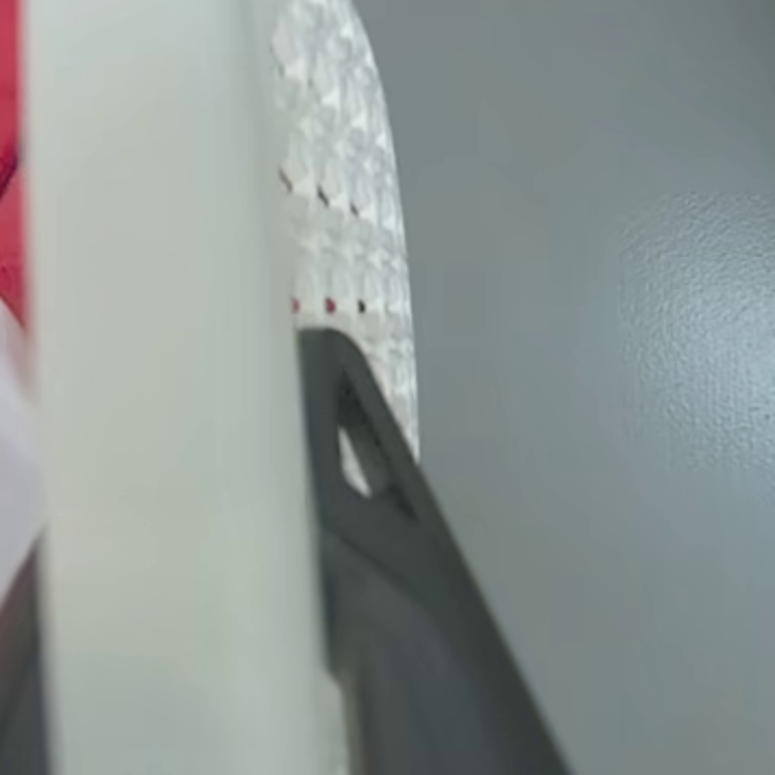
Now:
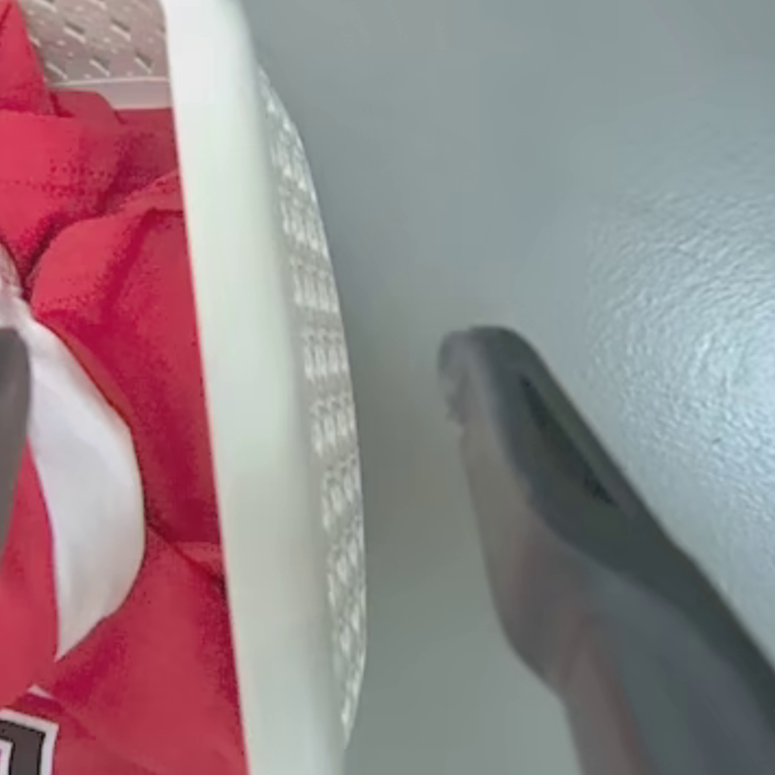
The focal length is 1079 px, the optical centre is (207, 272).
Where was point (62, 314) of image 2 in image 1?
[10, 273]
